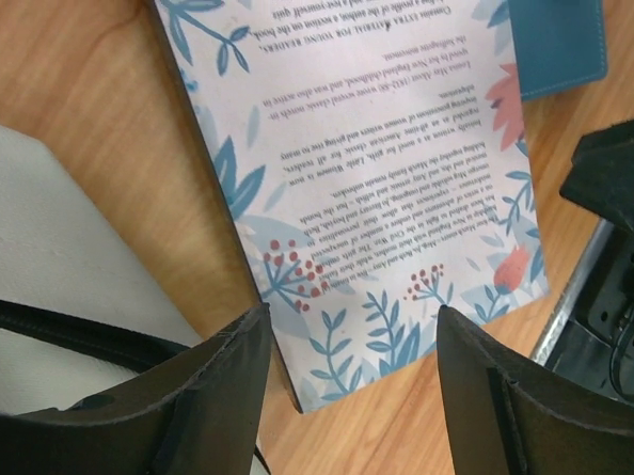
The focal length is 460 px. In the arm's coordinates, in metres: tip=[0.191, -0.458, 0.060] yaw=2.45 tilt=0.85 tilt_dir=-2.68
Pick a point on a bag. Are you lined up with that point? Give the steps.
Bag: at (48, 320)
Going straight down, the gripper lands at: (322, 297)
Gap right in the image ≈ -0.087 m
Gap up in the image ≈ -0.001 m
Image right, in the arm's axes = (cos(yaw), sin(yaw)) = (cos(2.45), sin(2.45)) = (-0.770, 0.638)
Image up, in the arm's axes = (-sin(yaw), cos(yaw)) = (-0.638, -0.770)
Move = gap right · image right + gap up · image up = -0.087 · (-0.770, 0.638) + (-0.001) · (-0.638, -0.770) = (0.068, -0.055) m
Target = tip + move = (0.191, -0.458) + (0.068, -0.055) = (0.259, -0.513) m
Distance to move = √(0.068² + (-0.055)²) = 0.087 m
Lined up (within 0.02 m)? 0.087 ≥ 0.02, so no
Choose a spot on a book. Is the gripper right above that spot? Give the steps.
Book: at (357, 101)
Going straight down, the gripper lands at: (322, 297)
Gap right in the image ≈ 0.011 m
Gap up in the image ≈ 0.071 m
Image right, in the arm's axes = (cos(yaw), sin(yaw)) = (cos(2.45), sin(2.45)) = (-0.770, 0.638)
Image up, in the arm's axes = (-sin(yaw), cos(yaw)) = (-0.638, -0.770)
Move = gap right · image right + gap up · image up = 0.011 · (-0.770, 0.638) + 0.071 · (-0.638, -0.770) = (-0.054, -0.048) m
Target = tip + move = (0.191, -0.458) + (-0.054, -0.048) = (0.137, -0.506) m
Distance to move = √((-0.054)² + (-0.048)²) = 0.072 m
Lined up (within 0.02 m)? 0.072 ≥ 0.02, so no
